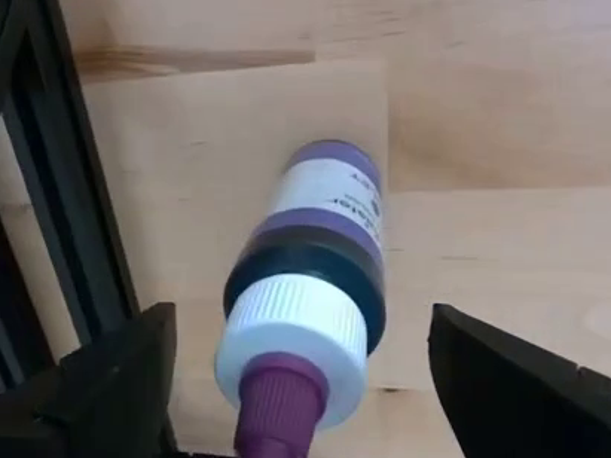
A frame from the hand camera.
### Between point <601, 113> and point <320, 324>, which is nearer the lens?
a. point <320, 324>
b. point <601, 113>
a. point <320, 324>

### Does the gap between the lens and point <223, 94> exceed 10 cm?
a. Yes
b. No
a. Yes

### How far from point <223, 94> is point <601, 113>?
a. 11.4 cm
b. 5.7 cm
a. 11.4 cm

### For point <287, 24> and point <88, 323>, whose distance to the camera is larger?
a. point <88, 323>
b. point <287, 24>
a. point <88, 323>

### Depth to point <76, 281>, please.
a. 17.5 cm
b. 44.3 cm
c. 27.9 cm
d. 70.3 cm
a. 17.5 cm

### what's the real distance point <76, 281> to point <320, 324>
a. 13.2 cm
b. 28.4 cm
a. 13.2 cm

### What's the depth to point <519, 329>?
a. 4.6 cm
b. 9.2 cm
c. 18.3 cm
c. 18.3 cm

